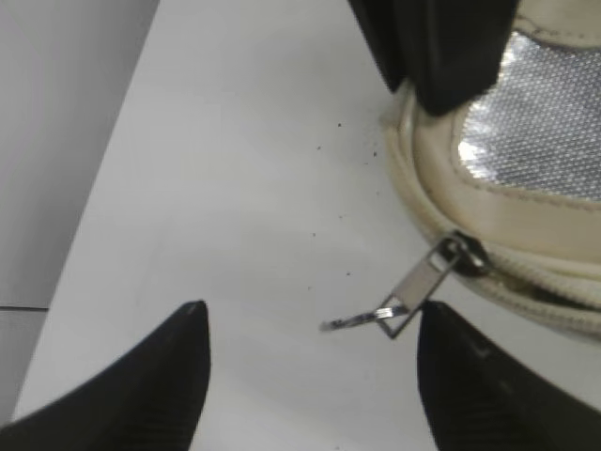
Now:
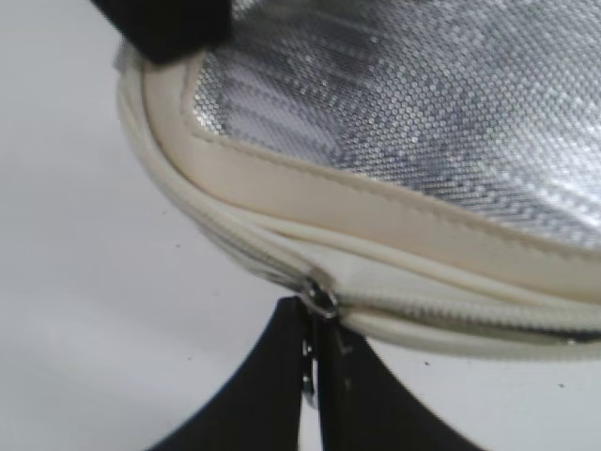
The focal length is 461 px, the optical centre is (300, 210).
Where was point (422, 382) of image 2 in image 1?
out of view
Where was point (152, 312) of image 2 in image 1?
[286, 383]
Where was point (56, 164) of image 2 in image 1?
[208, 232]
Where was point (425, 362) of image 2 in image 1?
out of view
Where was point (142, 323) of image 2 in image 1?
[274, 394]
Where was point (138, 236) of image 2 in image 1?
[278, 303]
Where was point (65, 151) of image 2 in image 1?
[217, 221]
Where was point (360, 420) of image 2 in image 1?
on the gripper
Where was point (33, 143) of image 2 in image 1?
[189, 213]
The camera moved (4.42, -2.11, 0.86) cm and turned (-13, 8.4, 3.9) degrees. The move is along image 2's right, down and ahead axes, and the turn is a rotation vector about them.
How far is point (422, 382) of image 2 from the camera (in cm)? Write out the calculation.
Same point in image 1: out of view, so can't triangulate
Estimated depth ≈ 22.9 cm
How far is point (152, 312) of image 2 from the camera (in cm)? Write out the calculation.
Same point in image 1: (286, 383)
Lens distortion: small
With the camera's turn undone = (286, 383) rotated by (13, -8.4, -3.9) degrees = (228, 275)
Parallax in x = 228 - 152 = 76 px
Pixels from centre = 228 - 300 = -72 px
Depth = (focal length × move right - pixels from centre × move ahead) / parallax = (461 × 4.42 - (-72) × 0.86) / 76 = (2037.62 - (-61.92)) / 76 = 2099.54 / 76 = 27.6 cm
